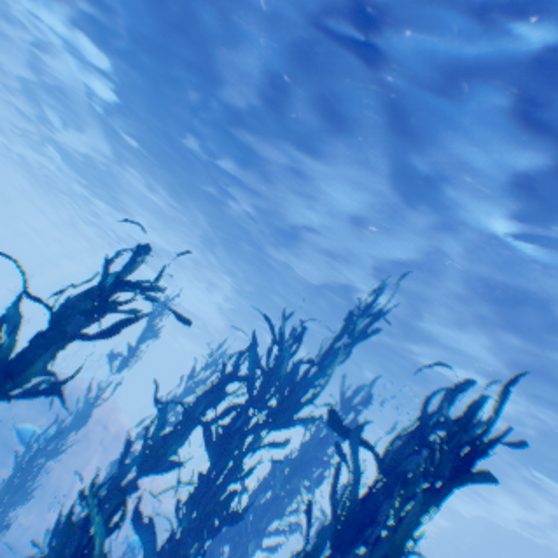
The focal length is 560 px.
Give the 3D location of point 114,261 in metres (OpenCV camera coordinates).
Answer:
(-12.38, -1.41, 40.99)

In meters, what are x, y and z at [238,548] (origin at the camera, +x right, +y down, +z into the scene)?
(-0.73, 4.56, 9.81)

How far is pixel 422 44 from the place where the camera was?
843cm

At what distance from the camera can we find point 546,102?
8056 mm

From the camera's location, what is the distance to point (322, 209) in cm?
1468

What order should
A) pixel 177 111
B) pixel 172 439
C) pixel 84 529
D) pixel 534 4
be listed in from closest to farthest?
pixel 84 529 < pixel 172 439 < pixel 534 4 < pixel 177 111

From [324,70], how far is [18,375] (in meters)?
7.74

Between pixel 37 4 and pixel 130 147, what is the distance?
5771 mm

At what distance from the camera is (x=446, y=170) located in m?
10.5

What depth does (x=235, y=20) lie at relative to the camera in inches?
411

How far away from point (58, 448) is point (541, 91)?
10.7m

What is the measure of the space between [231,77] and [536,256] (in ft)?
23.9

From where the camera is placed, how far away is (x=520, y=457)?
21481 millimetres

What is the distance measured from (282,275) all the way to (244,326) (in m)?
11.6

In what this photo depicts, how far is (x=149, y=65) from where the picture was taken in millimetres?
13825

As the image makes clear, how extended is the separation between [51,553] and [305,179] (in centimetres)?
1053

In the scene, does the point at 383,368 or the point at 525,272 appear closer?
the point at 525,272

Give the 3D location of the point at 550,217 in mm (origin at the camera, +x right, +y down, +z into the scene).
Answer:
(4660, -1100, 9985)

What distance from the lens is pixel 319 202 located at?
14477 millimetres

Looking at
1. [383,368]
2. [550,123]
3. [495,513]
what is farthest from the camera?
[495,513]

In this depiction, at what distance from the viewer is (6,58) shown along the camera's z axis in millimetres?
19652

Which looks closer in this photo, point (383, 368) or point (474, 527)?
point (383, 368)

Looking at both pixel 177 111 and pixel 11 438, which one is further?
pixel 11 438
